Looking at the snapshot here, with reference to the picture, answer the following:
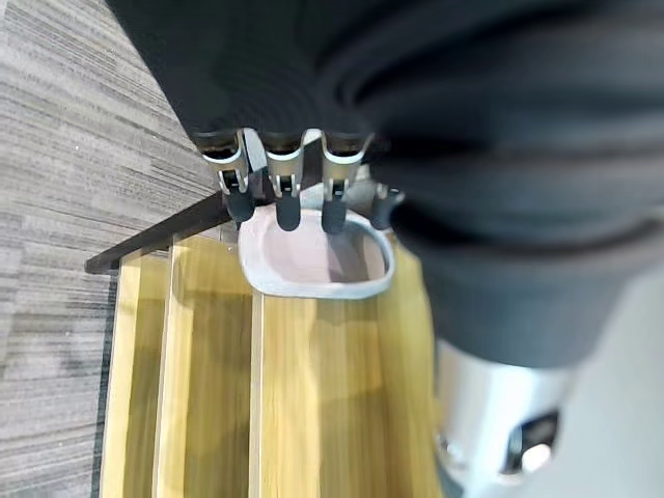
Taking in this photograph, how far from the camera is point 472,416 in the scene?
11.7cm

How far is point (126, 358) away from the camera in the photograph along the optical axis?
49.9 centimetres

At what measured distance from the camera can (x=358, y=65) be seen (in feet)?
0.177

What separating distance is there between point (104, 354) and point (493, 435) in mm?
629

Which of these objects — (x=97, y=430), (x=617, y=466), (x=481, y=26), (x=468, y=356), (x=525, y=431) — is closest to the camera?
(x=481, y=26)

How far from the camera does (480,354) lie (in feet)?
0.295

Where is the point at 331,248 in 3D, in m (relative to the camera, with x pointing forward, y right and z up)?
(0.331, -0.008, 0.022)

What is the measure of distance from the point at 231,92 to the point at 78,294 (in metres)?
0.622

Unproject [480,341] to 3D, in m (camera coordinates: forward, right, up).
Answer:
(0.085, 0.037, -0.019)

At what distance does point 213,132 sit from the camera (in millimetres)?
82

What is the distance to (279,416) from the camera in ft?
0.932

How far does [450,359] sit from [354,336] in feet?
0.943

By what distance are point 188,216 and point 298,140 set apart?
0.797 feet

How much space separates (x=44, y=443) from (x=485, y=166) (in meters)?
0.688

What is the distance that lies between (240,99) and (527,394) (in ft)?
0.407

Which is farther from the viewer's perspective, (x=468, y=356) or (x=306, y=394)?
(x=306, y=394)

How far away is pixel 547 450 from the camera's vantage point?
0.139 metres

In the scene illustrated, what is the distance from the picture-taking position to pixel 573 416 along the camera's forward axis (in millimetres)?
317

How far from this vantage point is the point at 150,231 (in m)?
0.380

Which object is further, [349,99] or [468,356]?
[468,356]

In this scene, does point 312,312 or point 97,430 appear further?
point 97,430

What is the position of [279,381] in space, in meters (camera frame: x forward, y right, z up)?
(0.287, -0.053, -0.100)

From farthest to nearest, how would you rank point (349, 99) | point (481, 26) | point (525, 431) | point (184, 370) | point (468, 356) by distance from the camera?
point (184, 370)
point (525, 431)
point (468, 356)
point (349, 99)
point (481, 26)
